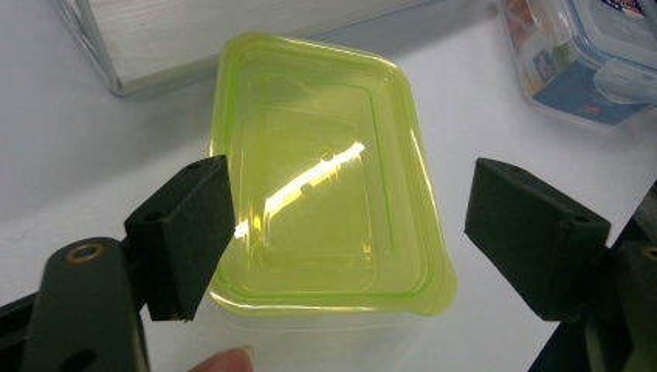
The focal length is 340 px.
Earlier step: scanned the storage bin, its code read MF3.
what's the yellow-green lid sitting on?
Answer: a clear plastic container
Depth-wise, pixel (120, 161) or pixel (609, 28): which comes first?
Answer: pixel (120, 161)
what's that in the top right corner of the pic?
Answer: It's a clear plastic food container with a clip-on lid and a printed label.
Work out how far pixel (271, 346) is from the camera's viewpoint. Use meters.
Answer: 0.164
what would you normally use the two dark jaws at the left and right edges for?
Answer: They're for gripping and holding objects.
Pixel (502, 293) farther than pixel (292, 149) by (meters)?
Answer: 0.045
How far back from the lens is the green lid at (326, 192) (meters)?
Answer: 0.165
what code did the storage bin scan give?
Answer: MF3
